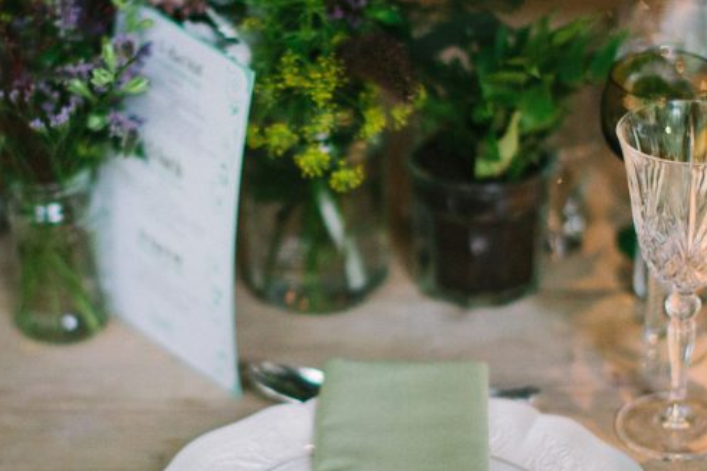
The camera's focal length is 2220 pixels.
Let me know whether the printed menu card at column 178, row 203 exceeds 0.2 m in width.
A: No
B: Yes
A
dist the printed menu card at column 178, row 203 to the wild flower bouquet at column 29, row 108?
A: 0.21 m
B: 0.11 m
B
